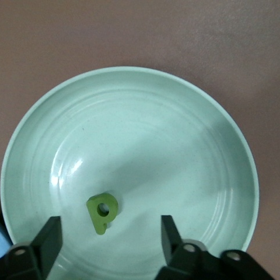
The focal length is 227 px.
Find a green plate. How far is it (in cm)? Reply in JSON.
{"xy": [219, 151], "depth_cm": 17.5}
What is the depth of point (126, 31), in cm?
18.5
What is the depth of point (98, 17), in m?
0.185
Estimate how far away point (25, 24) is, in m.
0.191
